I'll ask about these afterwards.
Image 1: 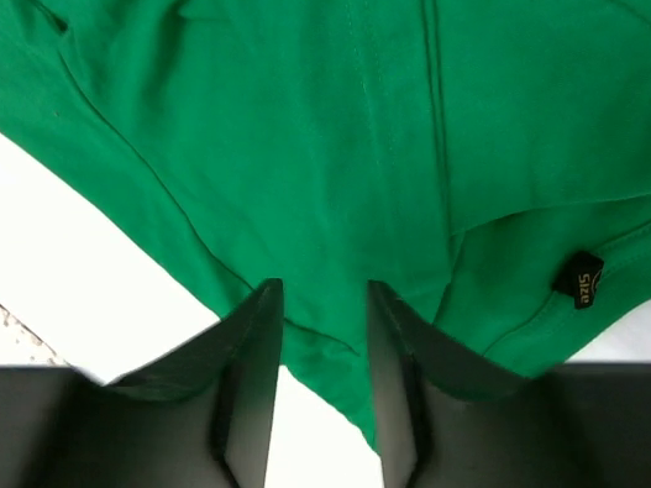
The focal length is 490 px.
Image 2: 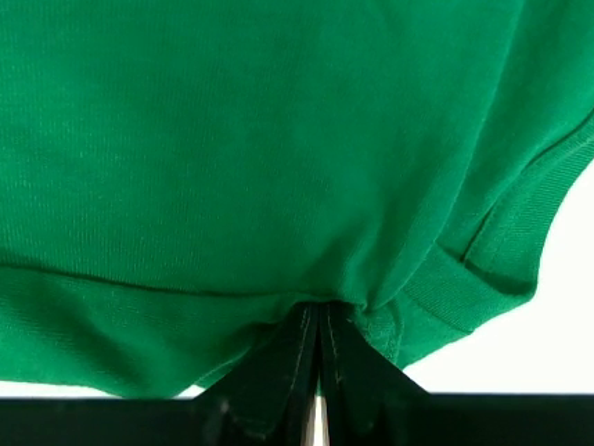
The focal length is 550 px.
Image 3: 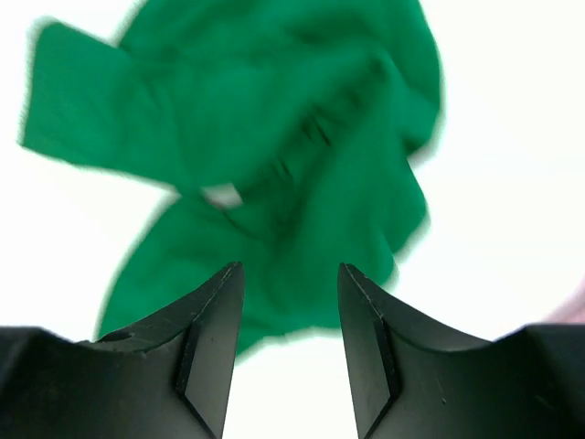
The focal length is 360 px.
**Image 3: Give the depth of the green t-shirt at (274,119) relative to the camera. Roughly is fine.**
25cm.

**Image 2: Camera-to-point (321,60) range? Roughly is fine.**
10cm.

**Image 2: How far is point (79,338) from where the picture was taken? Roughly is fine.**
12cm.

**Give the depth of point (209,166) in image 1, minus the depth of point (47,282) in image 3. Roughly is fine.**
-6cm.

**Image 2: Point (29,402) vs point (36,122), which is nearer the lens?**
Point (29,402).

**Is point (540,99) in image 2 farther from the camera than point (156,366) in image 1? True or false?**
True.

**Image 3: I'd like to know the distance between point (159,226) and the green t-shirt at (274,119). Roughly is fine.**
12cm.

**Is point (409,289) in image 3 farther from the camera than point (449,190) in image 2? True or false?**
True.

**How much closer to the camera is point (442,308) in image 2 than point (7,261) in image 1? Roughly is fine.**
15cm.

